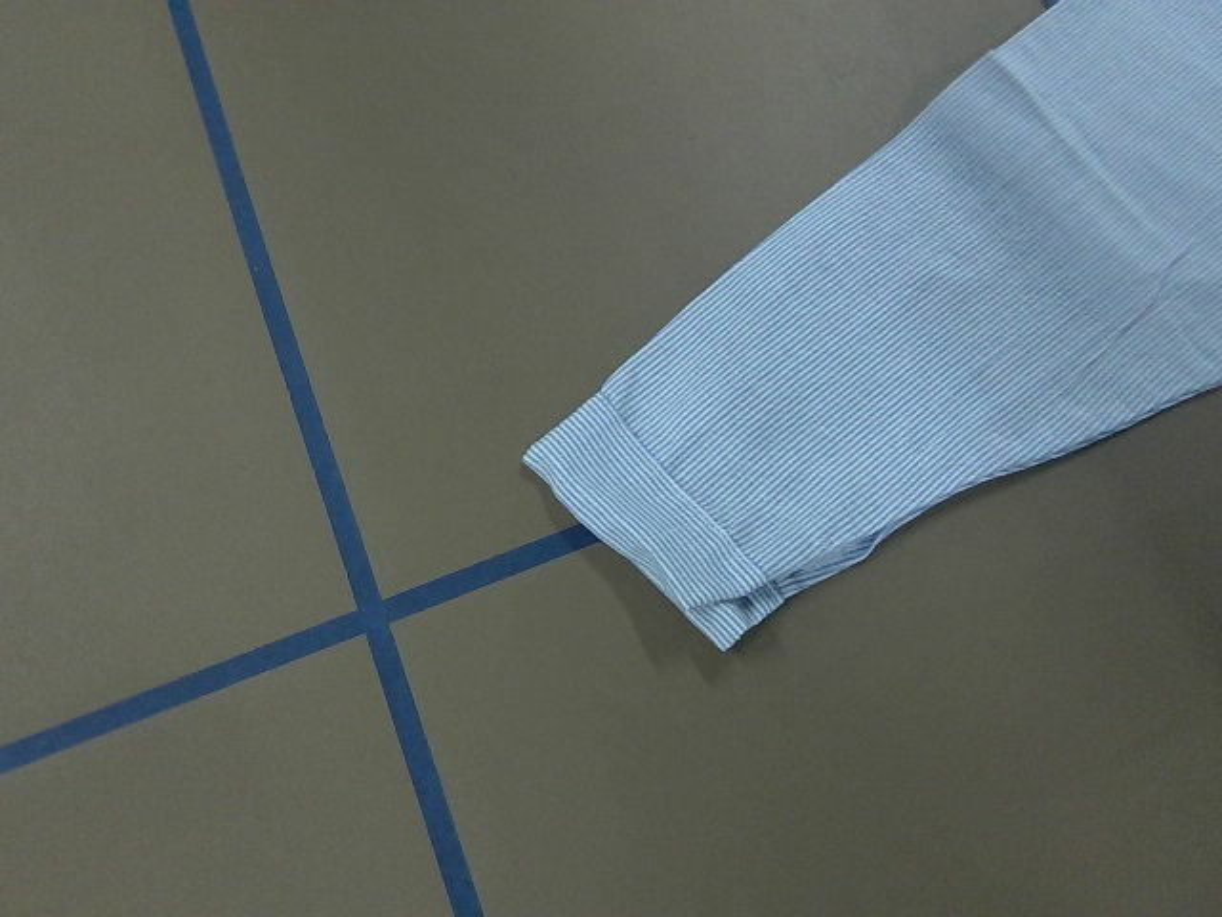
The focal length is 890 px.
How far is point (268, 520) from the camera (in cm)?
36.2
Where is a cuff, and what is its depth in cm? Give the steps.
Pixel: (592, 459)
Edge pixels: (560, 424), (745, 629)
Apparent size = √((745 - 560)² + (629 - 424)²) = 276 px
Actual size ≈ 11.2 cm
Distance from the camera = focal length · actual size / apparent size = 890 · 11.2 / 276 = 36.1 cm
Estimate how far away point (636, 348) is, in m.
0.385
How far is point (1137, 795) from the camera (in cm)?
33.7
